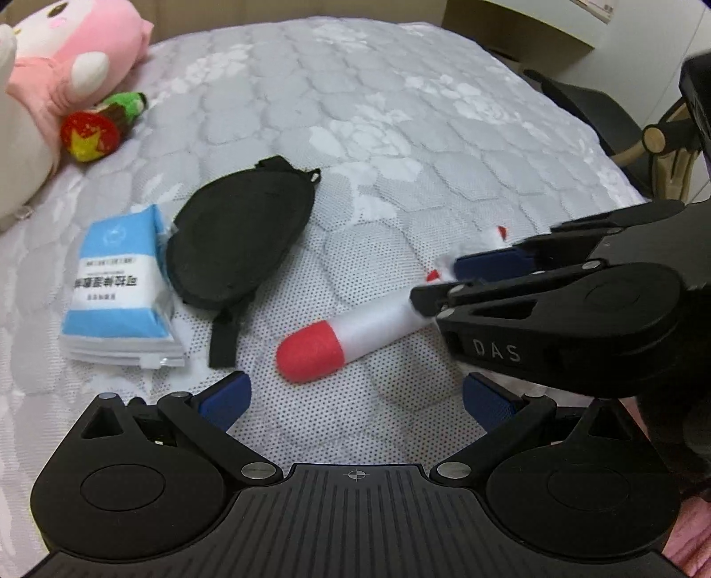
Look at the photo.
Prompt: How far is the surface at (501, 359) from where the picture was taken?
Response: around 9.9 centimeters

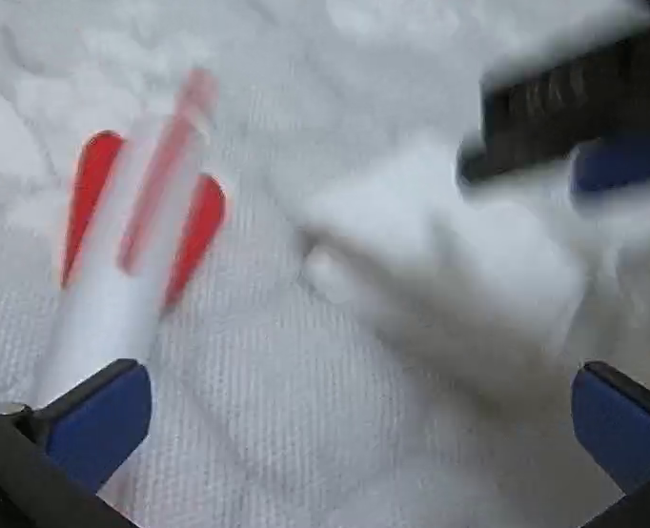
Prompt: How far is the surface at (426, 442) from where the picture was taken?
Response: around 21.8 centimeters

